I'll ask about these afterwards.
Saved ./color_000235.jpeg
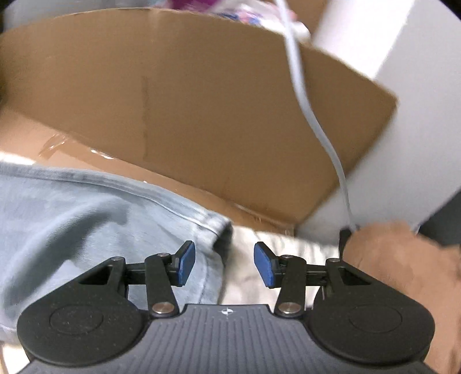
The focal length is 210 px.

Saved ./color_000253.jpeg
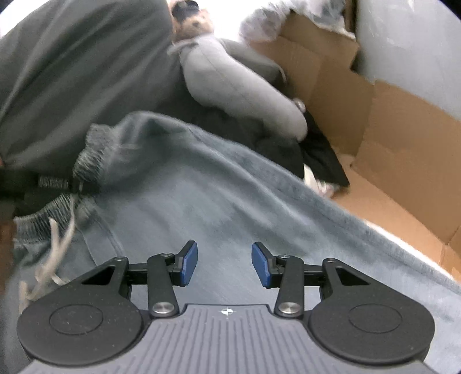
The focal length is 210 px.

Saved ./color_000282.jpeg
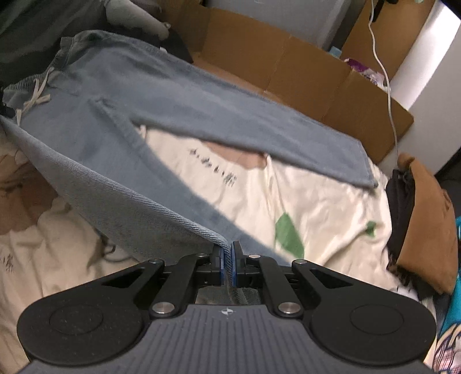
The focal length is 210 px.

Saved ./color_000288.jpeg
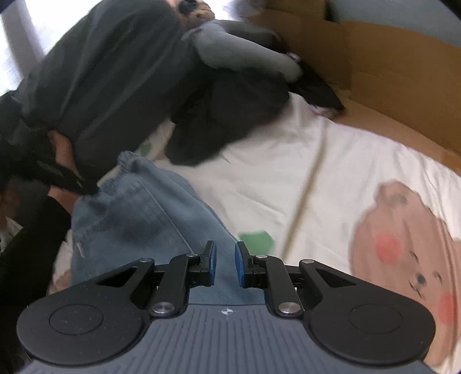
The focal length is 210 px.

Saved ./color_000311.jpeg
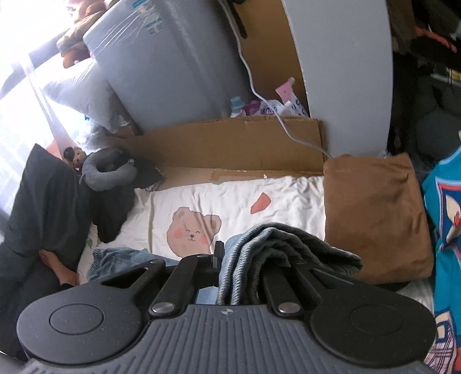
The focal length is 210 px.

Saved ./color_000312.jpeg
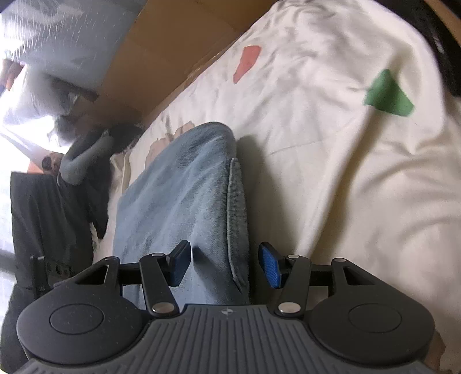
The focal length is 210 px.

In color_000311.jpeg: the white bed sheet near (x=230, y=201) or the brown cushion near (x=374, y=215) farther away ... the white bed sheet
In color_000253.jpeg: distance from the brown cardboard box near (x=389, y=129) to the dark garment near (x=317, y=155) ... 17.0 cm
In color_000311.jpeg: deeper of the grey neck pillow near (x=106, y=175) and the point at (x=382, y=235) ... the grey neck pillow near (x=106, y=175)
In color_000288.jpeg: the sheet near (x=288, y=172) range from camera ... 31.9 cm
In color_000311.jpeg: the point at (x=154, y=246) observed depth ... 74.0 cm
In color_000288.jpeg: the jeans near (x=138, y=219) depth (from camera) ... 26.1 cm
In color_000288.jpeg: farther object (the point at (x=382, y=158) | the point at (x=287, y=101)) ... the point at (x=287, y=101)
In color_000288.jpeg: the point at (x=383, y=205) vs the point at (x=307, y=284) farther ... the point at (x=383, y=205)
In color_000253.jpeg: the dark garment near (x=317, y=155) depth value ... 38.9 cm
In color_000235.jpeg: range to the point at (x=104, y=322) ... 4.4 cm
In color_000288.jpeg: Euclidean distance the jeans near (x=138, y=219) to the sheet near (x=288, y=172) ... 22.8 cm
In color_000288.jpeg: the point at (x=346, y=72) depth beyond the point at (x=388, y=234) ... 21.8 cm
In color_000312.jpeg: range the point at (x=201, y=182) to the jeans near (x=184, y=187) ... 2.3 cm
